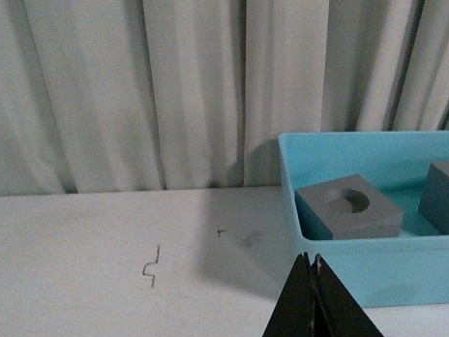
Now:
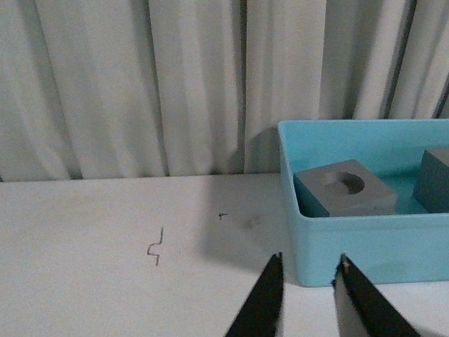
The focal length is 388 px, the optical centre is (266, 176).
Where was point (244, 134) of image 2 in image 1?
[243, 145]
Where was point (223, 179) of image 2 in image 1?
[221, 193]
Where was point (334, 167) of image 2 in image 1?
[337, 182]
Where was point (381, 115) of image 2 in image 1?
[385, 126]
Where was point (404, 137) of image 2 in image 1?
[409, 149]
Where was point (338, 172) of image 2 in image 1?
[341, 189]
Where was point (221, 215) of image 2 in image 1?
[219, 232]
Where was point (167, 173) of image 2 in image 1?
[164, 187]
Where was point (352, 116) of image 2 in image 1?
[356, 127]
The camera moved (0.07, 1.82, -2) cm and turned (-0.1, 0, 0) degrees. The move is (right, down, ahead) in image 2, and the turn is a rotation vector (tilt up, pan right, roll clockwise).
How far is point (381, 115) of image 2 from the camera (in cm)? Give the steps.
Match in image 1: (385, 126)
Lens distortion: small
With the camera's turn undone = (385, 126) rotated by (0.1, 0, 0) degrees = (385, 125)
Parallax in y = 125 - 115 = 10 px
Pixels from centre = 125 - 176 = -51 px
Depth = (focal length * move down - pixels from centre * move ahead) / parallax = (388 * 1.82 - (-51) * (-2)) / 10 = (706.16 - 102) / 10 = 604.16 / 10 = 60.4 cm
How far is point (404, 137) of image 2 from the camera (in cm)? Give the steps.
Match in image 1: (409, 149)
Lens distortion: small
With the camera's turn undone = (409, 149) rotated by (0.1, 0, 0) degrees = (409, 148)
Parallax in y = 148 - 137 = 11 px
Pixels from centre = 148 - 176 = -28 px
Depth = (focal length * move down - pixels from centre * move ahead) / parallax = (388 * 1.82 - (-28) * (-2)) / 11 = (706.16 - 56) / 11 = 650.16 / 11 = 59.1 cm
